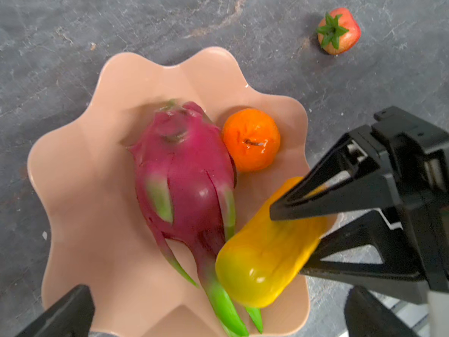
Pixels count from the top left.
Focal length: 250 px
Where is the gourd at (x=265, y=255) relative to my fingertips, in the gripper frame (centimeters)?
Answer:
Right: 3.4 centimeters / down: 4.0 centimeters / forward: 5.9 centimeters
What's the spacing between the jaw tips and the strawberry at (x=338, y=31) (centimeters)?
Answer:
36.4 centimeters
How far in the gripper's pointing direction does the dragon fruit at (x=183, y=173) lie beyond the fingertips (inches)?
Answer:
3.8 inches
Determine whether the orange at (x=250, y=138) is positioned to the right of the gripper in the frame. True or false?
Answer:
True
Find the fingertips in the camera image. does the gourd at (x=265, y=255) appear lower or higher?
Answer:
Higher
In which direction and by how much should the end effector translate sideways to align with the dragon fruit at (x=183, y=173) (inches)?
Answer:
Left: 0.9 inches
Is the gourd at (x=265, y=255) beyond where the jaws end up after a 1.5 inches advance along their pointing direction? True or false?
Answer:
True
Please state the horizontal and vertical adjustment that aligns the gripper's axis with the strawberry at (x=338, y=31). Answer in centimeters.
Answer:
Right: 16.9 centimeters / up: 7.5 centimeters
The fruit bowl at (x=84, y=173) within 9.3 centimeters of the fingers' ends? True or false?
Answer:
False
